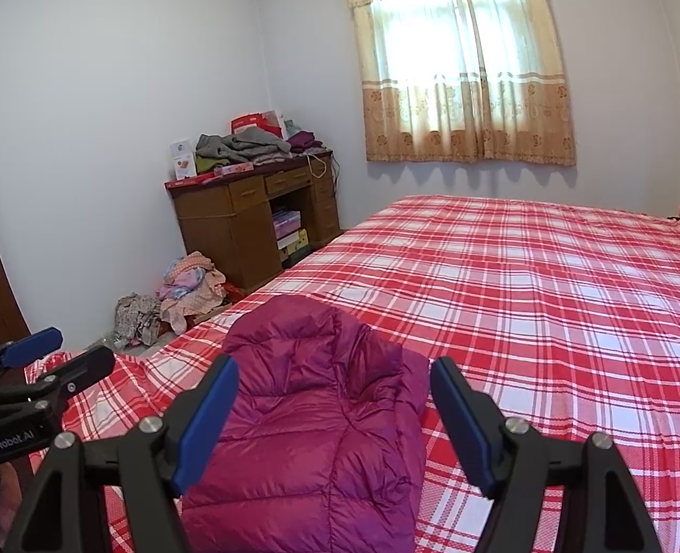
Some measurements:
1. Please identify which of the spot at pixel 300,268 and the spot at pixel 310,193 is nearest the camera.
spot at pixel 300,268
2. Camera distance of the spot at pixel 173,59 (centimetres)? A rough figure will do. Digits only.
161
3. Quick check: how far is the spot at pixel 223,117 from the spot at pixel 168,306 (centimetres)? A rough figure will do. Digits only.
143
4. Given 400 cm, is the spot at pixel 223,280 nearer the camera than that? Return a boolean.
true
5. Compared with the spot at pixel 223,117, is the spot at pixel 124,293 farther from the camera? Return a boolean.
false
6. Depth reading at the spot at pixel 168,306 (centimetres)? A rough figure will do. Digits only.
163
